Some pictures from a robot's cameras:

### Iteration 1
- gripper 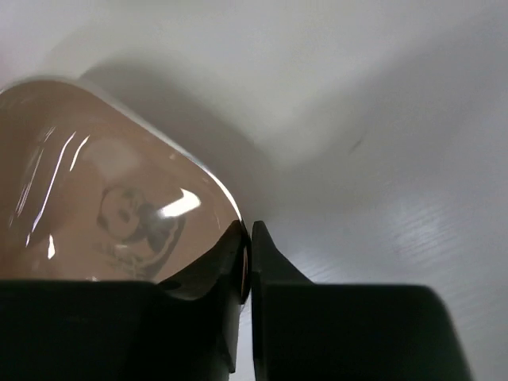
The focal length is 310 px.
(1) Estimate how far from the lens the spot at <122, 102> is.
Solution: Close to 0.162 m.

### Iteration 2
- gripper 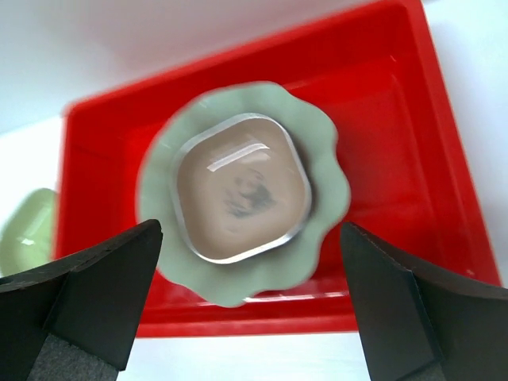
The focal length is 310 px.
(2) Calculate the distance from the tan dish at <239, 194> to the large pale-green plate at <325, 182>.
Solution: Around 0.107 m.
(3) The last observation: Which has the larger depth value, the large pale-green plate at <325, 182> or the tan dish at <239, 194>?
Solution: The more distant is the tan dish.
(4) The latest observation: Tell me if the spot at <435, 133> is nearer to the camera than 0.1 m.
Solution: no

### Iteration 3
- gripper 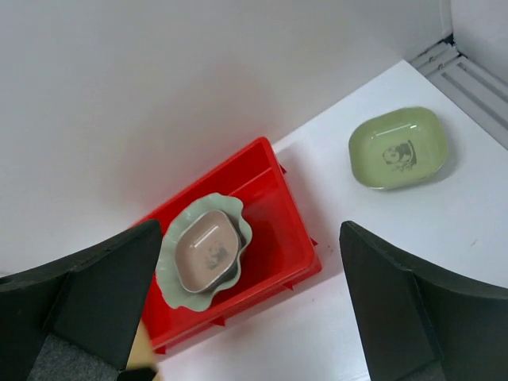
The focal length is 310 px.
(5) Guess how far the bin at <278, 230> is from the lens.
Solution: Around 0.585 m.
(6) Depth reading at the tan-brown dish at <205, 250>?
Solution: I'd estimate 0.631 m.

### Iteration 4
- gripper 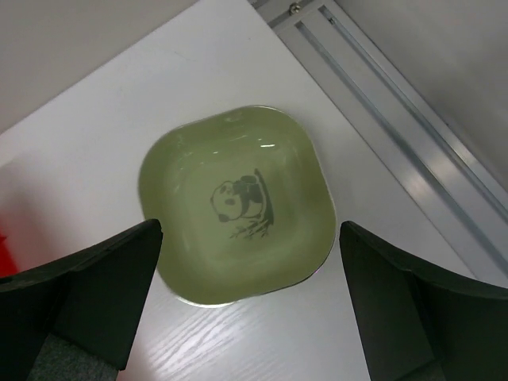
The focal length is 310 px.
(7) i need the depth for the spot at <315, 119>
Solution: 0.283 m from the camera.
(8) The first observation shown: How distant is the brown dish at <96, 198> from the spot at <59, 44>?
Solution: My estimate is 0.083 m.

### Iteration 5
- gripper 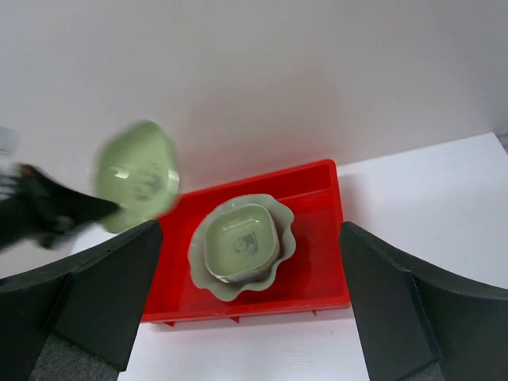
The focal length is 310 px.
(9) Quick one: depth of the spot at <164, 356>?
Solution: The camera is 0.590 m from the spot at <164, 356>.
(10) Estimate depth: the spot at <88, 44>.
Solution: Roughly 0.495 m from the viewpoint.
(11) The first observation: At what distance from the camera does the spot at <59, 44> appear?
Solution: Roughly 0.160 m.
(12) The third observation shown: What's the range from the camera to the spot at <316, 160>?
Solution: It's about 0.619 m away.
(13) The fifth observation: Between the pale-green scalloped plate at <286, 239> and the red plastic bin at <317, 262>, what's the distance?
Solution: Around 0.075 m.
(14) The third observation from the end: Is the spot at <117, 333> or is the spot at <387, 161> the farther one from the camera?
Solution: That's the spot at <387, 161>.
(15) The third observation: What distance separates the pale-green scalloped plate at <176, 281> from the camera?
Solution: I'd estimate 0.592 m.
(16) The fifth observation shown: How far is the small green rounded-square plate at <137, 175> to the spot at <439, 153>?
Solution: Looks like 0.573 m.
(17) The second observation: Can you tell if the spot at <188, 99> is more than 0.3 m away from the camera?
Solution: yes
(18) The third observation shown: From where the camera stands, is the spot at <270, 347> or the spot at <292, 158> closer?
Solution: It's the spot at <270, 347>.
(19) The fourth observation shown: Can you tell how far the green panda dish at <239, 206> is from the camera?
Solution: The green panda dish at <239, 206> sits about 0.270 m away.
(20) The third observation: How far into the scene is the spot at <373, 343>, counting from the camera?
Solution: About 0.104 m.
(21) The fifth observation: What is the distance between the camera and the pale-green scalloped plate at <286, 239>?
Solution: Maybe 0.577 m.
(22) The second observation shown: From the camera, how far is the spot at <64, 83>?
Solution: I'd say 0.441 m.
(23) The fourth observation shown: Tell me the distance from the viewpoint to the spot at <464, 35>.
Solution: Somewhere near 0.259 m.
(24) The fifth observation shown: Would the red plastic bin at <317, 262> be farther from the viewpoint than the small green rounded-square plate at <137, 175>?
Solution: yes
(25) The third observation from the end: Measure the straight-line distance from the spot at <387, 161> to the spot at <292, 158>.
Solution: They're about 0.194 m apart.
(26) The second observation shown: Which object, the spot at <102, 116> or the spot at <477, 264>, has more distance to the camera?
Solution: It's the spot at <102, 116>.
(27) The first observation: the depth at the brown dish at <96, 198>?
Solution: Depth: 0.175 m.
